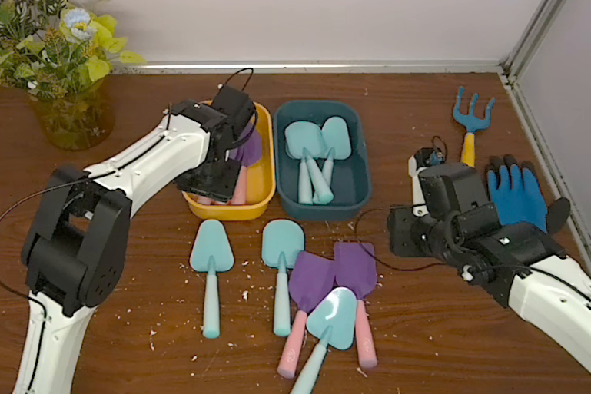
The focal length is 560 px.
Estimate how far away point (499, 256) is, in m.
0.560
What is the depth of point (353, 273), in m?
0.909
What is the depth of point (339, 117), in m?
1.094
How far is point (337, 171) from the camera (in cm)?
104.3
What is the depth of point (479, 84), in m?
1.215
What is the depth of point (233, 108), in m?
0.806
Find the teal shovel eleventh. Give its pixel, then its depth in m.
(335, 130), 1.089 m
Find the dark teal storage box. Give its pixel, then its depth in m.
(353, 183), 1.027 m
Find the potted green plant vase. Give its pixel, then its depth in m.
(64, 57), 0.990 m
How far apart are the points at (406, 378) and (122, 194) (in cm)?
54.9
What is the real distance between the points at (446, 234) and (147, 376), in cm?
48.2
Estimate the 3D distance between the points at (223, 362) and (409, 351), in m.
0.283
